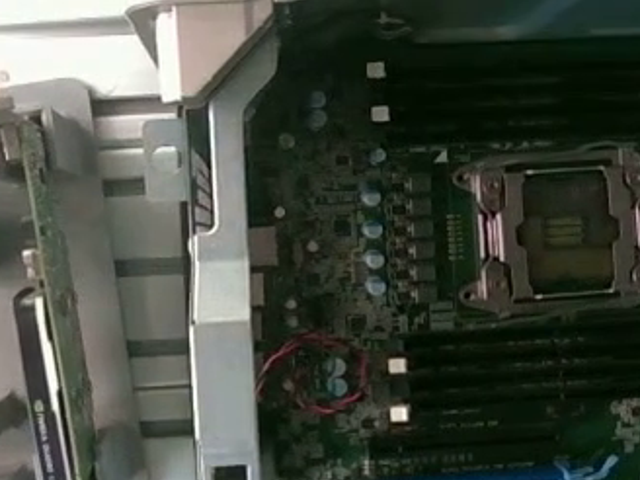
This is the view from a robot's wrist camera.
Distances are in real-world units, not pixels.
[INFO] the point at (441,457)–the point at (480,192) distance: 0.126 metres
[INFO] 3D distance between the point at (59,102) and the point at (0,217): 0.062 metres
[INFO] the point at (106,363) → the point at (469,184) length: 0.194 metres
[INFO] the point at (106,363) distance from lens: 0.369 metres
